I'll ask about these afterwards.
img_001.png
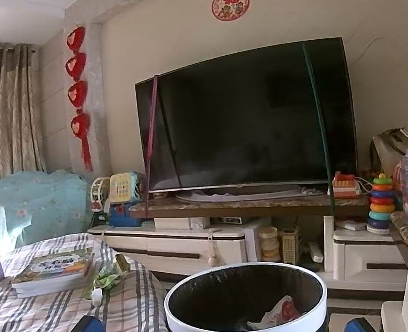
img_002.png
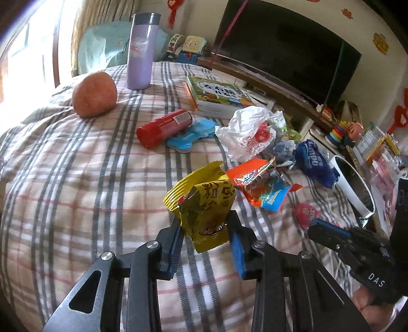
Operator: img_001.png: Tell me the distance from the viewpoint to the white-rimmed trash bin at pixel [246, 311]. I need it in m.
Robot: 0.39 m, roughly.
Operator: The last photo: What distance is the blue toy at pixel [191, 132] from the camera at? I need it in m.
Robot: The camera is 0.23 m from the blue toy at pixel [191, 132].
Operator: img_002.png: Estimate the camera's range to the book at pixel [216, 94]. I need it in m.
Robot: Somewhere near 0.32 m.
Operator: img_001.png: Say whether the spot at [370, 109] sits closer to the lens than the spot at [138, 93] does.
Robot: Yes
